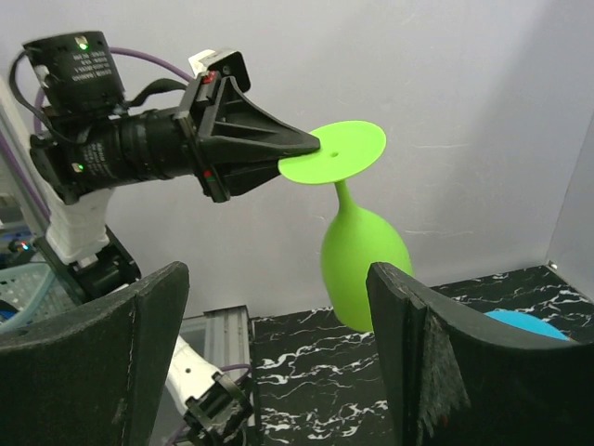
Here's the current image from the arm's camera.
The scene depth at the spot at (440, 420) is 80 mm.
From where the picture was taken, the spot at (49, 242) is about 487 mm away.
The spot at (189, 409) appears at a camera distance of 457 mm.
